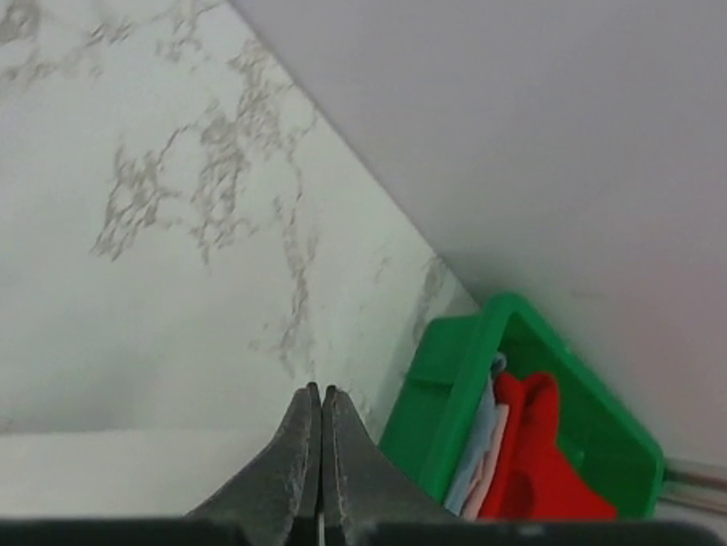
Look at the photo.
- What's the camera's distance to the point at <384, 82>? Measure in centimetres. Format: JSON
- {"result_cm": 31.1}
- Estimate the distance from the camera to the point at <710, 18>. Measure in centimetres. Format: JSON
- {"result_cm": 22.2}
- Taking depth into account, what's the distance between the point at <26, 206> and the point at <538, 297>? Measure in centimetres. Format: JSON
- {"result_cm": 28.9}
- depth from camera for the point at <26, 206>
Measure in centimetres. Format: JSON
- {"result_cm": 24.2}
